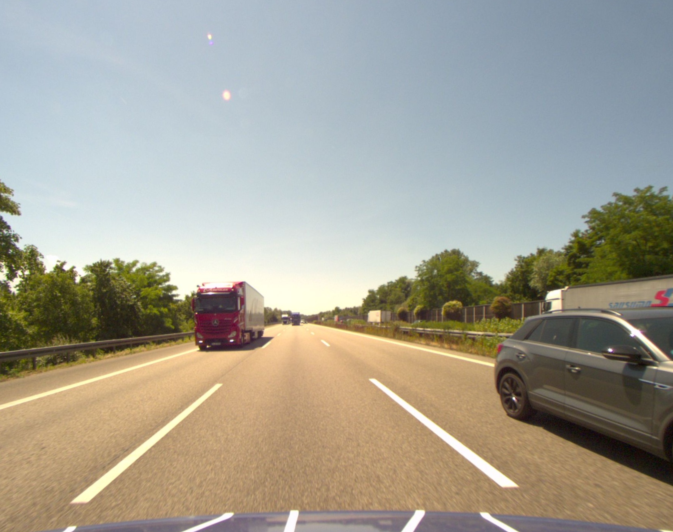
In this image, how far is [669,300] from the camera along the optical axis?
2268 centimetres

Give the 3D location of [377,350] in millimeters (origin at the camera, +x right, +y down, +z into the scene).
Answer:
(1857, 4113, 17887)

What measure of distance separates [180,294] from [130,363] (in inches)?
1034

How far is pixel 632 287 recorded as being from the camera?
25003mm

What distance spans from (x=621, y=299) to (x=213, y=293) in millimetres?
25239

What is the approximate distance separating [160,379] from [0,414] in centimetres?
405

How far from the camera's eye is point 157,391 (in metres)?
8.18

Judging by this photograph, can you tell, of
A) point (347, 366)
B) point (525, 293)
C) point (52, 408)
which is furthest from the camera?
point (525, 293)

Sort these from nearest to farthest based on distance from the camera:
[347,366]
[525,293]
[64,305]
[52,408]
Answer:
[52,408] < [347,366] < [64,305] < [525,293]

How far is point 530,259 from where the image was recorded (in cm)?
5156

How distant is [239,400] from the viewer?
715 centimetres

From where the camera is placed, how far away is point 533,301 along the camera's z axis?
48251 mm

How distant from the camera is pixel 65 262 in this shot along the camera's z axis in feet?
85.1

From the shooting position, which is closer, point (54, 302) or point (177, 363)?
point (177, 363)

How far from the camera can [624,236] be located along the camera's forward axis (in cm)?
3551

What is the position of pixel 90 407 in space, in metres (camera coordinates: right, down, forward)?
(-4.99, 2.82, 6.61)

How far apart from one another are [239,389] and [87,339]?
58.8ft

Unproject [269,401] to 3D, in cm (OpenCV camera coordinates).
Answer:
(-140, 276, 713)

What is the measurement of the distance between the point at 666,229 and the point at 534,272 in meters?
18.9

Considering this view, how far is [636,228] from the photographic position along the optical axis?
114 feet

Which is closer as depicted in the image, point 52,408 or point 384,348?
point 52,408

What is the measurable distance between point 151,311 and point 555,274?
1722 inches

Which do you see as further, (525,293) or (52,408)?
(525,293)
